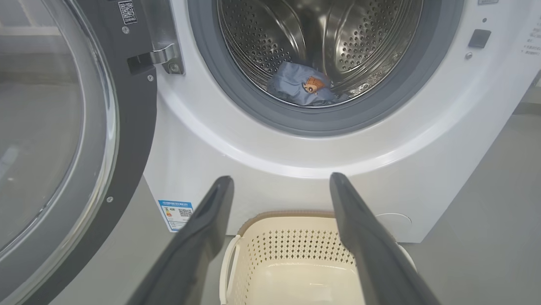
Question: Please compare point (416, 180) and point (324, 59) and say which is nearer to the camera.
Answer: Point (416, 180).

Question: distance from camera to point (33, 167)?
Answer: About 202 millimetres.

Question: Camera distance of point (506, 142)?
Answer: About 835 millimetres.

